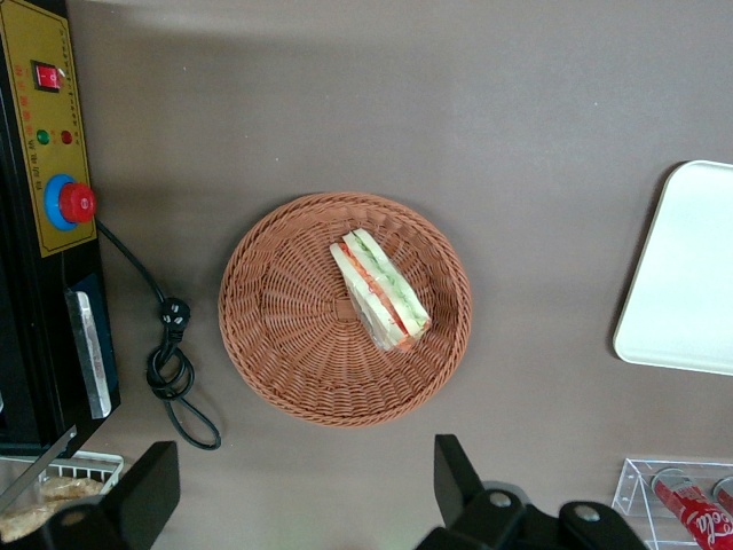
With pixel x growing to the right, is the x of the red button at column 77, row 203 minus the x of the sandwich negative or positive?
negative
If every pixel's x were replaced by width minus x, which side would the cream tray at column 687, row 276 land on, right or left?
left
